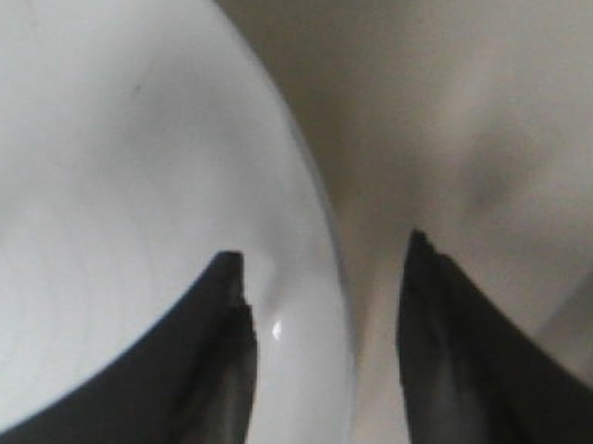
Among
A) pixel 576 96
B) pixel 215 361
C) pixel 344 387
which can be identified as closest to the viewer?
pixel 215 361

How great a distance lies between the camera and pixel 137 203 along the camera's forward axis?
140mm

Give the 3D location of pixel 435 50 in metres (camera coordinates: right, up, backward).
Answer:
(0.024, 0.029, -0.128)

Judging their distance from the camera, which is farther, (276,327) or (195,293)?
(276,327)

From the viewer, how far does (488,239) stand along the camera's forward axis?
0.136 meters

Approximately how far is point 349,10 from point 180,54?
3.0cm

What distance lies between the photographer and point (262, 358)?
14.4 cm

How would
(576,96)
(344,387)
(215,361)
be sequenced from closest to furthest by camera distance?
(215,361)
(576,96)
(344,387)

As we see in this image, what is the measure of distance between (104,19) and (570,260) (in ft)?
0.299

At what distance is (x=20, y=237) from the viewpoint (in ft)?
0.486

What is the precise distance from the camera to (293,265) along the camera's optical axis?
0.138 metres

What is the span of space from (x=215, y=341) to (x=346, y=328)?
1.96 inches

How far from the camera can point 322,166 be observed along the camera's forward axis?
0.449 ft

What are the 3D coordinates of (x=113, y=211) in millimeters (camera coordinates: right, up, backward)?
(-33, 2, -142)

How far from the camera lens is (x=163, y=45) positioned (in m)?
0.127

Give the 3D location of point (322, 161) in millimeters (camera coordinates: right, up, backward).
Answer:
(5, 11, -137)

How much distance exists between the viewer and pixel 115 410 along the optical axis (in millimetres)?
77

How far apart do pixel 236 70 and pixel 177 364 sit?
0.056m

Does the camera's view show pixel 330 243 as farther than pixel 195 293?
Yes

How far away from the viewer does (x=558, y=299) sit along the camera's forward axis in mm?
137

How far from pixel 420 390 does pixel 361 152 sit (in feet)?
0.140

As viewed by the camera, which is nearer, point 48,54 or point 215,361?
point 215,361

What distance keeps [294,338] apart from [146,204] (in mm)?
36
